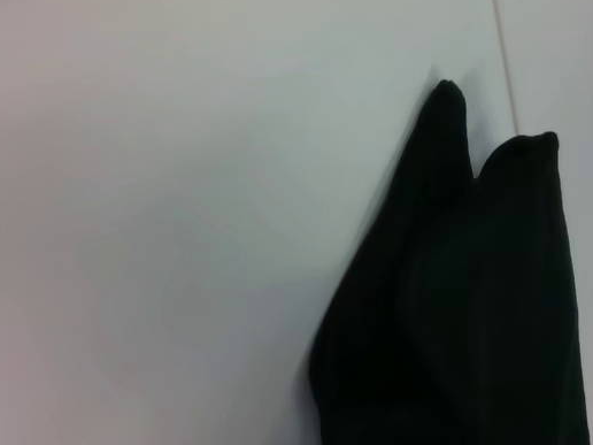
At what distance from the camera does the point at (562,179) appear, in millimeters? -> 383 millimeters
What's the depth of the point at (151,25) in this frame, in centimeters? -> 12.5 centimeters
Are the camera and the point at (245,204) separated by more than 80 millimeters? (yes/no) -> Yes
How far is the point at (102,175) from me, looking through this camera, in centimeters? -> 11.6 centimeters
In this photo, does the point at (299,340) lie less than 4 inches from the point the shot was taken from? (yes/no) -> No
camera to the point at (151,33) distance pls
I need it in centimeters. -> 12.5 centimeters
